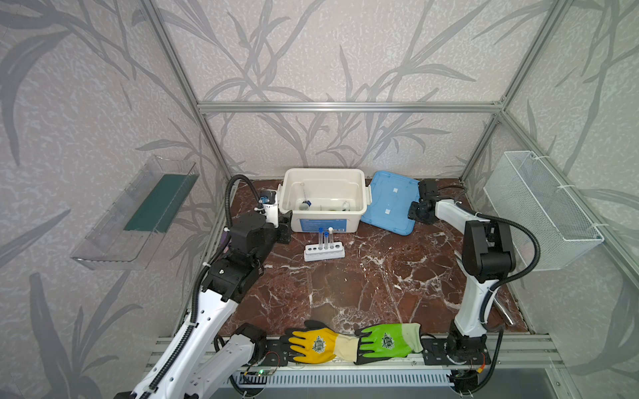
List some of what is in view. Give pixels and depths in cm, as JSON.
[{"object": "blue plastic bin lid", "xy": [392, 195], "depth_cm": 117.7}, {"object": "test tube cork stopper", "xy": [330, 229], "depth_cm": 86.2}, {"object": "white test tube rack", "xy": [312, 253], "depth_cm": 94.6}, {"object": "aluminium frame", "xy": [537, 350], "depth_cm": 77.5}, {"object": "white plastic storage bin", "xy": [314, 200], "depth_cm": 113.8}]
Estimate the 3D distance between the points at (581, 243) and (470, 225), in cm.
30.5
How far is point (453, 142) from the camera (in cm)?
113.9
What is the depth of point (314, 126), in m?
1.065
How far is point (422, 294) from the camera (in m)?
0.880
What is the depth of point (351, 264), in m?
0.953
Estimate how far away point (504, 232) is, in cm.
55.9
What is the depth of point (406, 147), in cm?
115.8
